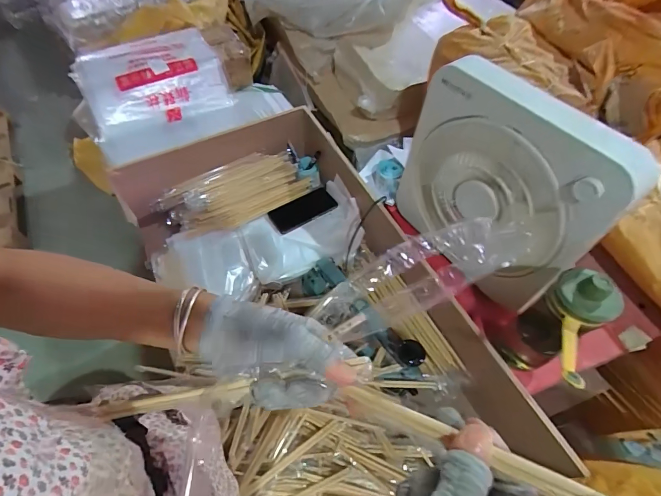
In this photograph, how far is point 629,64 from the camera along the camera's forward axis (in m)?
0.85

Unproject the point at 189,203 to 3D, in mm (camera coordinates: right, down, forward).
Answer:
(-358, -112, 923)

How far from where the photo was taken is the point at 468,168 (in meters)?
0.63

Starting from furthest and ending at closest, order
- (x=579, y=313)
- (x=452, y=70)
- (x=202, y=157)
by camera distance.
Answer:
(x=202, y=157) → (x=452, y=70) → (x=579, y=313)

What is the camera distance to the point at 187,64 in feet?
3.98

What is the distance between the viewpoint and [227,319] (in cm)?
28.6

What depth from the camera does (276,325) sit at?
0.28 meters

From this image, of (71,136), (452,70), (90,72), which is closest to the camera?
(452,70)

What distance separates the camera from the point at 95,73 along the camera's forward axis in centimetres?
114.1

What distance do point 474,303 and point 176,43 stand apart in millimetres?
1213

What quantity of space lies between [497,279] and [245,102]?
3.539 feet

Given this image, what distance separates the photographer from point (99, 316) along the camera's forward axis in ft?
0.99

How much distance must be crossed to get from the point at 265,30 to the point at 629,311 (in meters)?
1.88

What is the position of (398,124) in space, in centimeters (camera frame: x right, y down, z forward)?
(26.3, -49.4, 153.3)

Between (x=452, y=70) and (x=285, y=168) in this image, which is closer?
(x=452, y=70)

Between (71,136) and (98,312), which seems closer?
(98,312)

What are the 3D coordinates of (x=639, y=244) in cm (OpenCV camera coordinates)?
(54.2, -0.6, 71.6)

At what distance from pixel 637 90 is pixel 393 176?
555 millimetres

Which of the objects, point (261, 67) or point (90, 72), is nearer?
point (90, 72)

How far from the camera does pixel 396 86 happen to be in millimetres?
1424

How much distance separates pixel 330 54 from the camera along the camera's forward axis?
158.5 centimetres

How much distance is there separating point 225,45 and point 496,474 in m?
1.50

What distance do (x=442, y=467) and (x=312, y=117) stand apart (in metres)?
0.85
